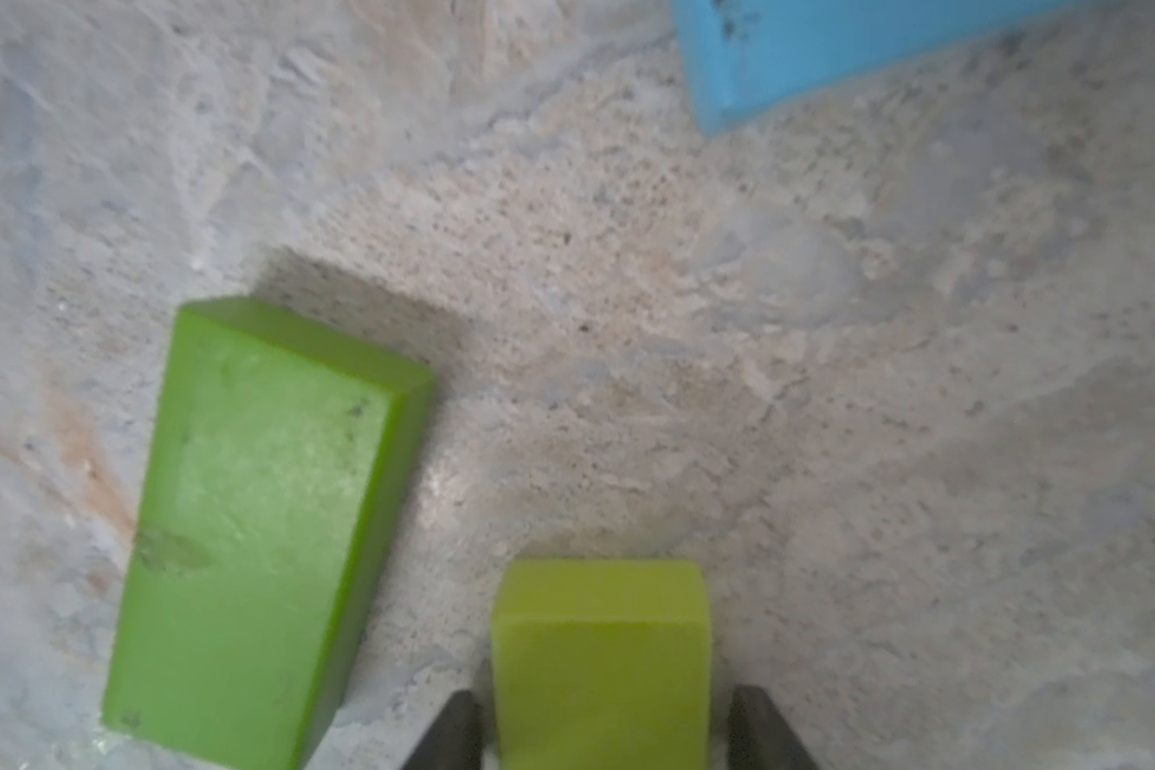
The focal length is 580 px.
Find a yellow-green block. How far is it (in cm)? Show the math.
Pixel: (599, 625)
Endpoints: (496, 715), (708, 715)
Span in pixels = 708 - 496 = 212 px
Actual span ≈ 2.9 cm
Distance = focal length * actual span / span in pixels = 580 * 2.9 / 212 = 7.9 cm
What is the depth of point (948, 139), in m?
0.078
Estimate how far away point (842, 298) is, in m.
0.083
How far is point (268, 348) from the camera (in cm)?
7.2
